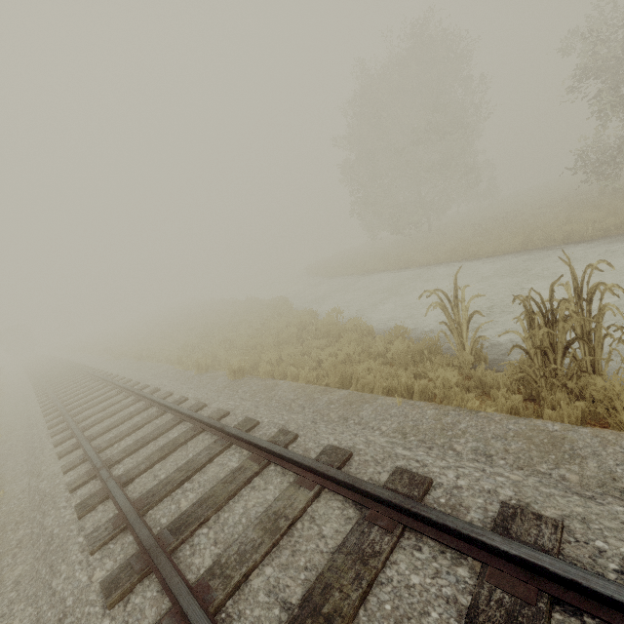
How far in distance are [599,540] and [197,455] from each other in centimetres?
457

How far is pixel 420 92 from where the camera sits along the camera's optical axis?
78.1 feet

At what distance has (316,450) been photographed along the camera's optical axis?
4027mm

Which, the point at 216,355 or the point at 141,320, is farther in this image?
the point at 141,320

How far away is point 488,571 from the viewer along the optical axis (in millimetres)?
2117

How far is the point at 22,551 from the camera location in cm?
426

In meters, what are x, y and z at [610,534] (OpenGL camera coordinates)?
(2.06, -1.54, -2.15)

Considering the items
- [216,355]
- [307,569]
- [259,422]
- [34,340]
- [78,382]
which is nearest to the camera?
[307,569]

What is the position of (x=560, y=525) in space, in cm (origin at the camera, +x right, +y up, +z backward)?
(180, -154, -226)

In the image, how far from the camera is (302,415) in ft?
17.2

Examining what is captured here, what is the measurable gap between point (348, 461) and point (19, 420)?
1363 cm

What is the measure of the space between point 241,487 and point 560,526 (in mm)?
3110

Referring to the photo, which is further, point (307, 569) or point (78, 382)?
point (78, 382)

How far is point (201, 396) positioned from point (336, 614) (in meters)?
5.86

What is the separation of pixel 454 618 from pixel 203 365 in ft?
28.5

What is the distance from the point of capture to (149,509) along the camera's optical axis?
3.97 metres

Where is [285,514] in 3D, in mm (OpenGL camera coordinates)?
(-271, -2043, -3150)

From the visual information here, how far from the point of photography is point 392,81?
885 inches

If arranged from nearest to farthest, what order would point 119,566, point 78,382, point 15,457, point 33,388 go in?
point 119,566
point 15,457
point 78,382
point 33,388

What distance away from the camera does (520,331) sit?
7.05 metres

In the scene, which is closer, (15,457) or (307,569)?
(307,569)

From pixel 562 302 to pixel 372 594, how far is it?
12.7 feet
